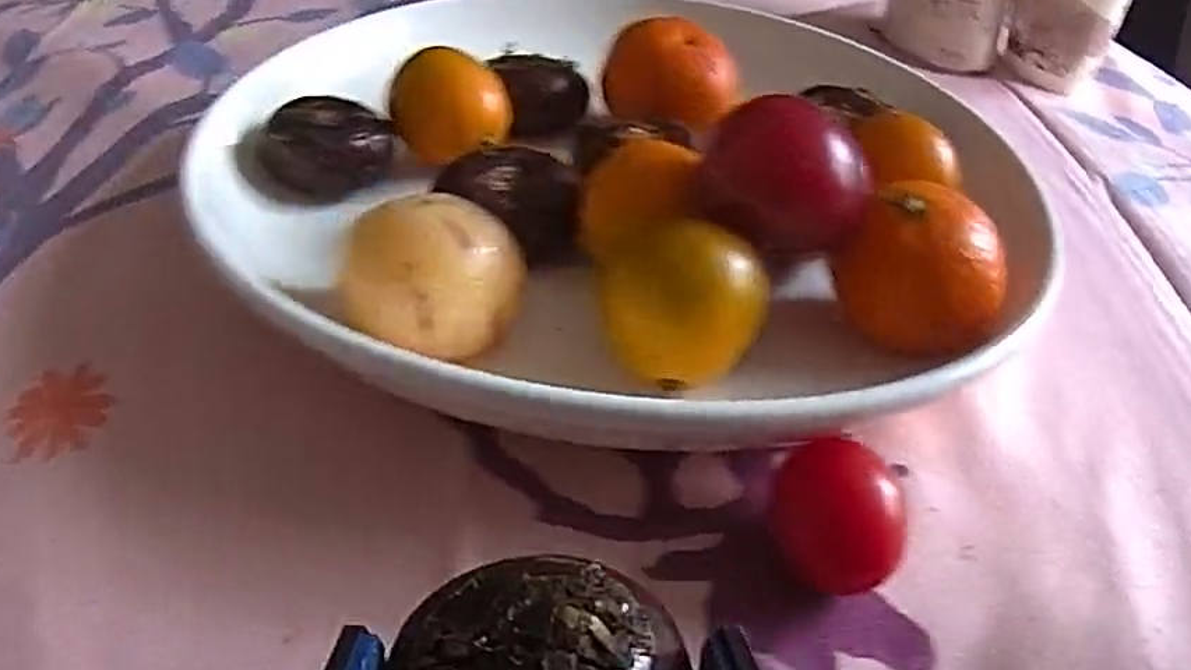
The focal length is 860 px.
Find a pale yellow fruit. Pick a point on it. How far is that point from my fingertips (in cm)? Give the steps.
Where the fingertips would meet: pixel (537, 662), depth ≈ 13.1 cm
Pale yellow fruit: pixel (429, 272), depth ≈ 17.6 cm
Ahead = object depth − fingertip depth = 17.6 − 13.1 = 4.5 cm
Right of the fingertips ≈ -2.3 cm
Down from the fingertips ≈ -6.9 cm
Distance = √(ahead² + right² + down²) = √(4.5² + (-2.3)² + (-6.9)²) = 8.6 cm
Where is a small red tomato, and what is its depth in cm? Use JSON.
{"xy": [832, 511], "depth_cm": 15.6}
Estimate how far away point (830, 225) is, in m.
0.182
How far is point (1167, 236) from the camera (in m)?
0.273
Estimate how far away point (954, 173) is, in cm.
22.7
